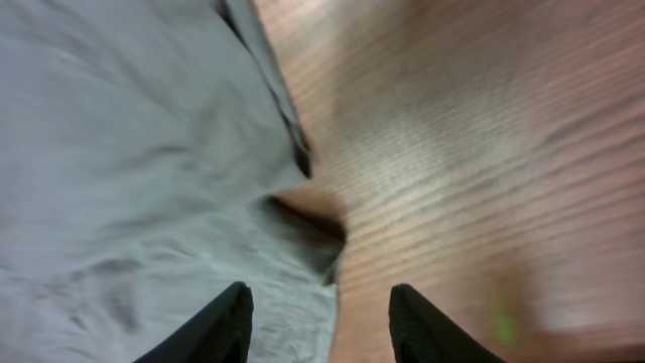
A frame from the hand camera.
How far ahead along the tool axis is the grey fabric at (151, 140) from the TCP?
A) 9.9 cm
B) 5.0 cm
A) 9.9 cm
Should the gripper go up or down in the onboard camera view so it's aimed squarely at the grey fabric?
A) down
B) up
B) up
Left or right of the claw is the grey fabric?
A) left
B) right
A) left
